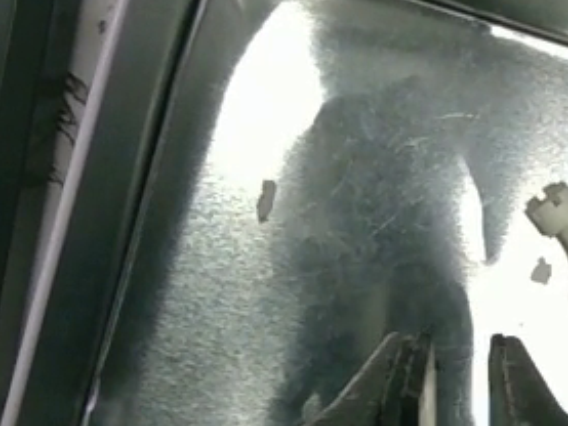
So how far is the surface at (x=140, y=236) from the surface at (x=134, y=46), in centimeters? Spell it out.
four centimetres
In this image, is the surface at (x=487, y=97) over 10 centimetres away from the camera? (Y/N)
Y
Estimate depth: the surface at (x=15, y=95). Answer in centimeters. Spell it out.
eighteen centimetres
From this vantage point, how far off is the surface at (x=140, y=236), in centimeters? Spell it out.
nineteen centimetres
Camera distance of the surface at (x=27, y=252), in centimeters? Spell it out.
nineteen centimetres
